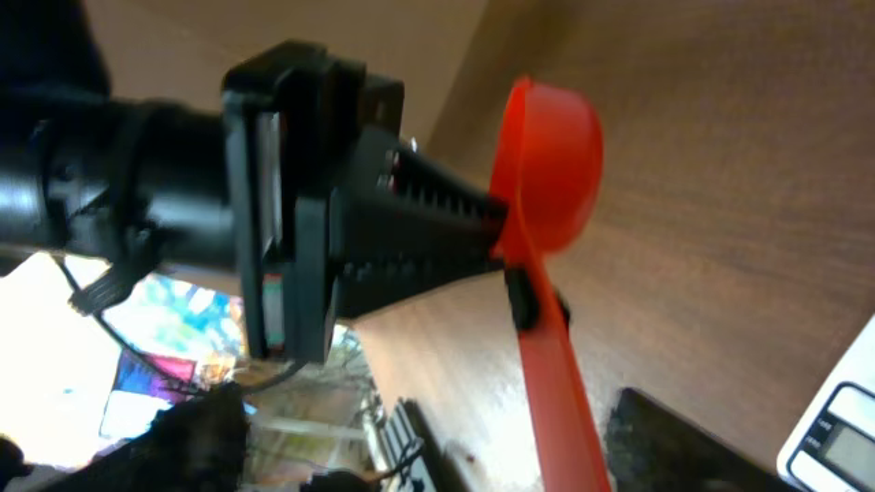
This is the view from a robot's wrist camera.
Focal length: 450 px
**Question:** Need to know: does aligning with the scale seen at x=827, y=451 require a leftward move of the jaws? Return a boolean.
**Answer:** false

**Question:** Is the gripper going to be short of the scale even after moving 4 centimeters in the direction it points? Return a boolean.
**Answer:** true

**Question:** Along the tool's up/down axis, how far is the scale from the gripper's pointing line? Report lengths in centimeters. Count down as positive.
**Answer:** +10.5

